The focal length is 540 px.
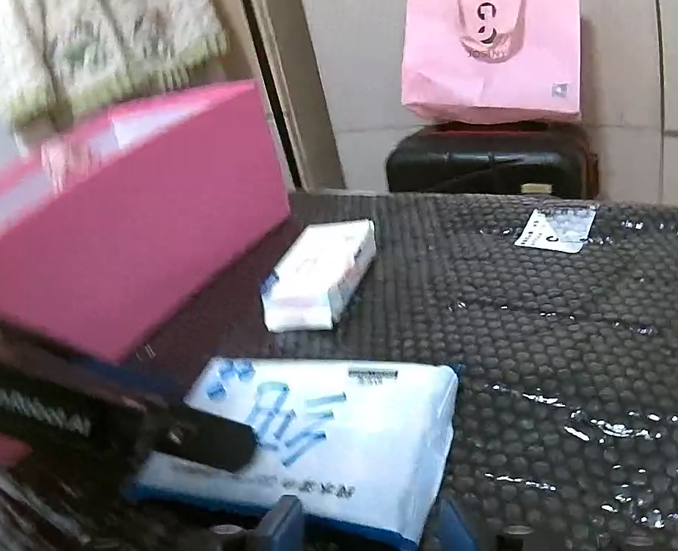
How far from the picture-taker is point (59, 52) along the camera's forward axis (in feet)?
3.225

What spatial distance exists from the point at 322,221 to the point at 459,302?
16.3cm

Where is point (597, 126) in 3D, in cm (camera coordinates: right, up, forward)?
(49.0, 31.1, 96.3)

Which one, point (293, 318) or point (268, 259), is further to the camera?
point (268, 259)

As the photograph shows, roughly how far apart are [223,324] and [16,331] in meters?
0.139

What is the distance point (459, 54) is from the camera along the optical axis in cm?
89.6

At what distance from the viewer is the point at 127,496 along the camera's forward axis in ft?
0.693

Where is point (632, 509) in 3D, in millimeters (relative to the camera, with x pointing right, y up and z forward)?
(99, -74, 152)

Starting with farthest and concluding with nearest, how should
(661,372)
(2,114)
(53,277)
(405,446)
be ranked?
(2,114)
(53,277)
(661,372)
(405,446)

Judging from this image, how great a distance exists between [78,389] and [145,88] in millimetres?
1180

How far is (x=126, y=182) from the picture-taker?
30.5 centimetres

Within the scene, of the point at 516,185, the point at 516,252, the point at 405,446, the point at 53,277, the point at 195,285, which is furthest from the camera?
the point at 516,185

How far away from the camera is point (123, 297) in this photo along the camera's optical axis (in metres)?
0.313

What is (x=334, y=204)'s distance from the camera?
440mm

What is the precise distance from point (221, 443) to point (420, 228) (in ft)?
0.743

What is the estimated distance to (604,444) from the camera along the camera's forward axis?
0.179 meters

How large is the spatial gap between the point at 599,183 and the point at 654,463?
0.983 meters

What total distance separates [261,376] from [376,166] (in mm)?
1051

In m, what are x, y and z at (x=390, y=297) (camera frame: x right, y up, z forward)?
(0.028, -0.012, 0.301)

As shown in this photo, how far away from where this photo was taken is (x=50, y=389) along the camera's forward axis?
13.0cm

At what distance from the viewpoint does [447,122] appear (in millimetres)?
990

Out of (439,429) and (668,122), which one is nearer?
(439,429)
